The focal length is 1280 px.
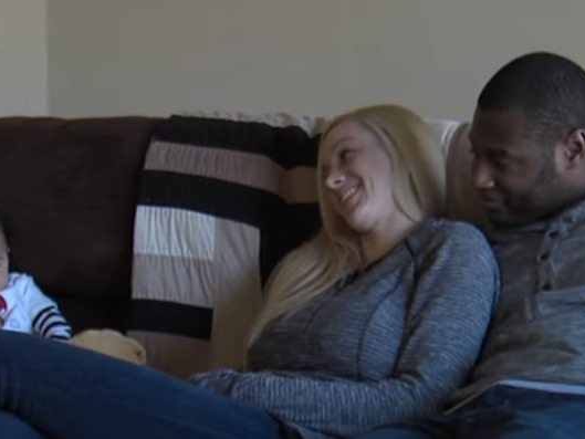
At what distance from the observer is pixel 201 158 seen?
7.82 feet

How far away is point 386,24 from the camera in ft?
10.8

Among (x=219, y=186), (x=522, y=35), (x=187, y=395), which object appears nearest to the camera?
(x=187, y=395)

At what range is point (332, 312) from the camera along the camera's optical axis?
1.98 metres

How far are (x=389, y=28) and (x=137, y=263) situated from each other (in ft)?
3.90

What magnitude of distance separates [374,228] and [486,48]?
3.93 feet

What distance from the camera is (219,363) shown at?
231 centimetres

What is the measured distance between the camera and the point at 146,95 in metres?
3.74

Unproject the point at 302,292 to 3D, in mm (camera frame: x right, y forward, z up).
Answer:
(16, 2092, -119)

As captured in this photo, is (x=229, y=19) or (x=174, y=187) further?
(x=229, y=19)

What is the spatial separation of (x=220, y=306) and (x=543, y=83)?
0.75 meters

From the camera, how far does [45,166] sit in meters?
2.50

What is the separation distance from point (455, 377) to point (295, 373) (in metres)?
0.26

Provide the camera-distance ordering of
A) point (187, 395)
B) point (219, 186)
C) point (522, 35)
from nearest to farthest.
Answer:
point (187, 395)
point (219, 186)
point (522, 35)

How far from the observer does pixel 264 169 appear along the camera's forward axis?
2336 millimetres

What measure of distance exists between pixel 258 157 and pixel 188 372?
415 mm

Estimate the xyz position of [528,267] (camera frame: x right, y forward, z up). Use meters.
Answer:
(0.35, 1.91, -0.07)

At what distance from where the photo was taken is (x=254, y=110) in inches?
139

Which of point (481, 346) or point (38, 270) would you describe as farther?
point (38, 270)

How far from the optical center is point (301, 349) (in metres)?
1.99

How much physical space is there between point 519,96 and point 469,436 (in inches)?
21.3

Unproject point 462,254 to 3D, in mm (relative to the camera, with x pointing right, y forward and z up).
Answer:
(253, 1909, -53)

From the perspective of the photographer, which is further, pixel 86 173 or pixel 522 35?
pixel 522 35
